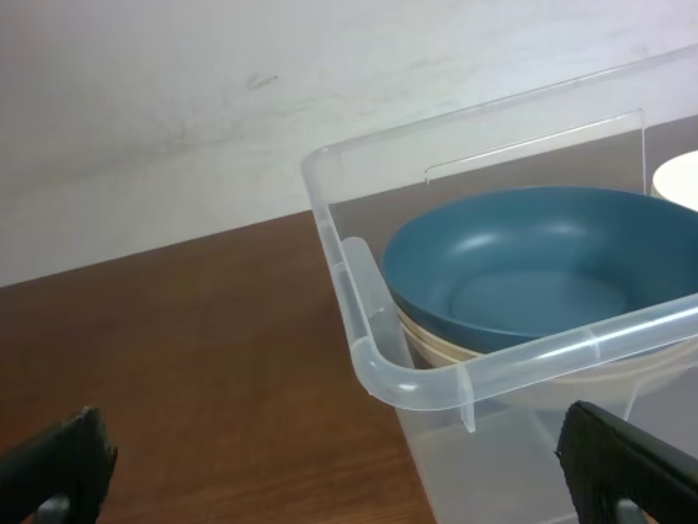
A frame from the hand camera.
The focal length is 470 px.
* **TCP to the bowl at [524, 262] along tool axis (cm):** 26
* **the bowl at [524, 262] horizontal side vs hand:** right
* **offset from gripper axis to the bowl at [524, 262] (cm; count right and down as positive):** 14, 9
